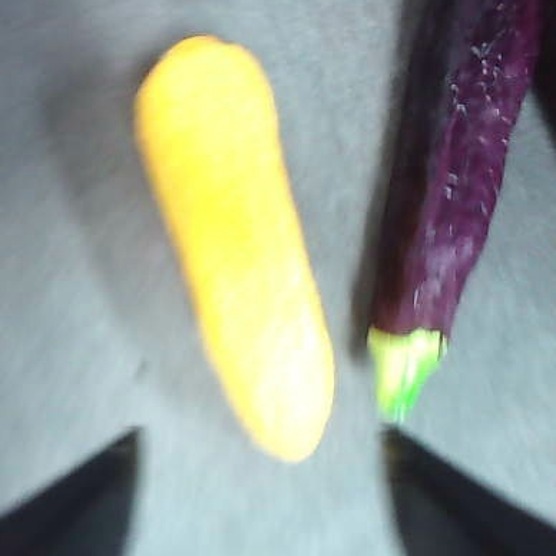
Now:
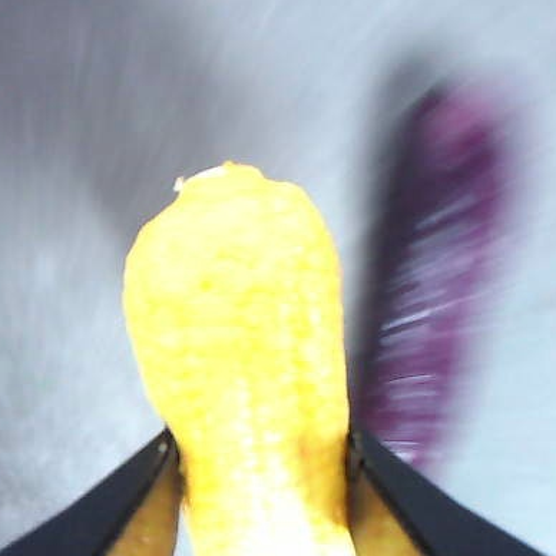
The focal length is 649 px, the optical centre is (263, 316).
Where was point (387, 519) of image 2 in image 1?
moved
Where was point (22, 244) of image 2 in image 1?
[105, 27]
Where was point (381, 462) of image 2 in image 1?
on the gripper
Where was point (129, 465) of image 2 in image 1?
on the gripper
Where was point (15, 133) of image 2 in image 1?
out of view
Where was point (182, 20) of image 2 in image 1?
out of view
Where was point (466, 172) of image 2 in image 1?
out of view
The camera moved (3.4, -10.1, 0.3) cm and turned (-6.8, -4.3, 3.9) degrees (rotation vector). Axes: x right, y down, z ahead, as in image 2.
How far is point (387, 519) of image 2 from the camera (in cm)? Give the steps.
In image 1: it moved, so can't triangulate
Estimated depth ≈ 10.5 cm
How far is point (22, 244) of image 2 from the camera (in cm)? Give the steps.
In image 1: (105, 27)
Lens distortion: small
Corrected for the turn = (105, 27) rotated by (6.8, 4.3, -3.9) degrees = (125, -54)
Shift in y = -54 - 244 = -298 px
Pixels from centre = -54 - 316 = -370 px
Depth = (focal length · move down - pixels from centre · move ahead) / shift = (649 · (-10.1) - (-370) · 0.3) / (-298) = (-6554.9 - (-111)) / (-298) = -6443.9 / (-298) = 21.6 cm
